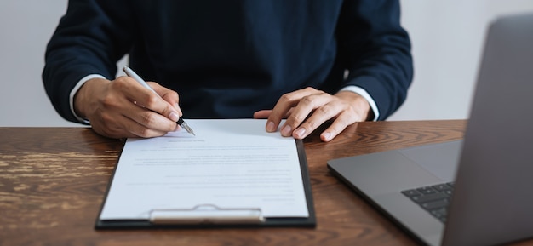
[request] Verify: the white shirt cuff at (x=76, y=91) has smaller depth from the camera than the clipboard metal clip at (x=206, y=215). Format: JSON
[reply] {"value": false}
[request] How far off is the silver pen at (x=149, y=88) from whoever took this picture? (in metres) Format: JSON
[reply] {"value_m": 1.056}
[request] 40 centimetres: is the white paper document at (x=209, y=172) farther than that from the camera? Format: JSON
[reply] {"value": true}
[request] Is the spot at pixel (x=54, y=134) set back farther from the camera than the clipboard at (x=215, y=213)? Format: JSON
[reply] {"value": true}
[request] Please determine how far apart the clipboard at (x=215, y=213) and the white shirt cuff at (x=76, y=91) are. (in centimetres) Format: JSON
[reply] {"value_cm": 42.2}
